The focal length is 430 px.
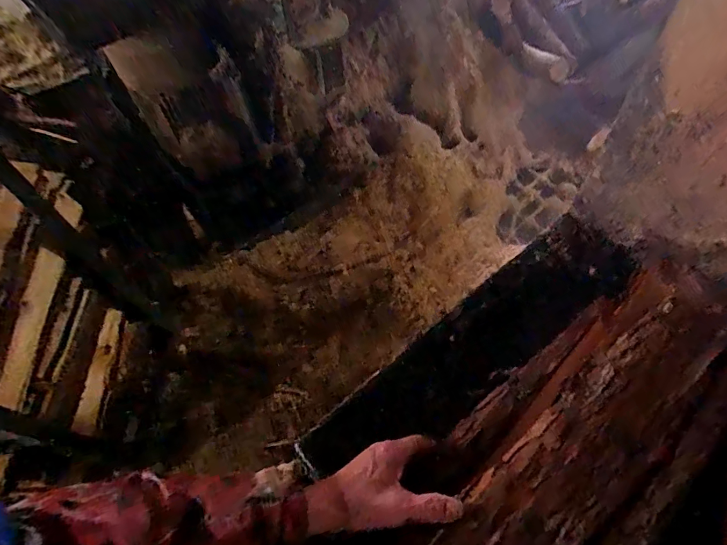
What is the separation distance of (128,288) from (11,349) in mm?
393

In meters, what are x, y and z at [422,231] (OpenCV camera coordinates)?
(0.237, -0.163, 1.707)

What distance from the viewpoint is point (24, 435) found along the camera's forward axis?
0.766m

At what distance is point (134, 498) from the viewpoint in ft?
1.145

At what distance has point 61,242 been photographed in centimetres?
105.3

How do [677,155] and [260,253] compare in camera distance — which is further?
[260,253]

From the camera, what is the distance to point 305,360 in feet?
4.817

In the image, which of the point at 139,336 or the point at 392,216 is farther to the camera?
the point at 392,216

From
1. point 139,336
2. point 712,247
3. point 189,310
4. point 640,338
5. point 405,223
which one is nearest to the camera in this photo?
point 640,338

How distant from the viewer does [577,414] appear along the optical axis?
16.22 inches

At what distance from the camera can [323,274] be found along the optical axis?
1.576 metres

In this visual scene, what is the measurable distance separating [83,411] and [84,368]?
0.305ft

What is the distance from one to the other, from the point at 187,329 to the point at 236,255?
0.947ft

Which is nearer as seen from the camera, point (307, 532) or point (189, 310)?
point (307, 532)

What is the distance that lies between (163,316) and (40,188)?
485 millimetres

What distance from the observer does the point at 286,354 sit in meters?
1.487

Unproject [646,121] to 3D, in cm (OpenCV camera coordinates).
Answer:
(33.8, -18.0, 49.3)

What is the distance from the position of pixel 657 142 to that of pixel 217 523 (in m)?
0.605

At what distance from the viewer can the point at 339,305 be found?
1544 mm

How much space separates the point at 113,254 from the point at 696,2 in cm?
125.1

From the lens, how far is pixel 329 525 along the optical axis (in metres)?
0.382

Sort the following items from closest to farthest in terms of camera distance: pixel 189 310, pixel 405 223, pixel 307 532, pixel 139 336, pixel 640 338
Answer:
1. pixel 307 532
2. pixel 640 338
3. pixel 139 336
4. pixel 189 310
5. pixel 405 223

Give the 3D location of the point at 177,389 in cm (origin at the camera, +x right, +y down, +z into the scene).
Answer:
(-56.0, 35.4, 134.0)
